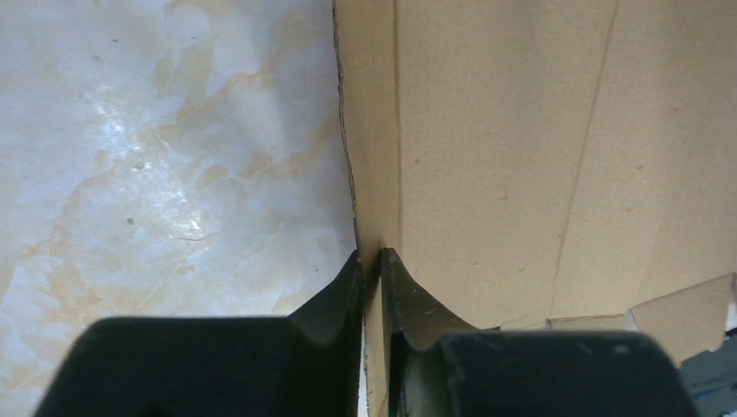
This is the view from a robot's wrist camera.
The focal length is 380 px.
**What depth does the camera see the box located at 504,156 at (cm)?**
Roughly 16.7 centimeters

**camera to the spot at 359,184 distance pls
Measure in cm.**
Roughly 15.7 centimeters

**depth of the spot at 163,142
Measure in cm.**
Roughly 13.4 centimeters

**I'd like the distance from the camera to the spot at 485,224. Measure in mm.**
Roughly 182 millimeters

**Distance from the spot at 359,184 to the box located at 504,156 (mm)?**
Roughly 66 millimeters

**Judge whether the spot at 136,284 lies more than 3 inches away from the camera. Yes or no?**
Yes

